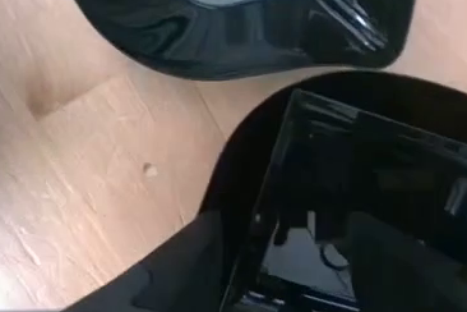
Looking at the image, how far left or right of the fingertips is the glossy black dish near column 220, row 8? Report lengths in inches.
Left by 0.7 inches.

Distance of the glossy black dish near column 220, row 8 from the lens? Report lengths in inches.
3.7 inches.

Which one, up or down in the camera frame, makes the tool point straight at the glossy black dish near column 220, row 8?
Up.

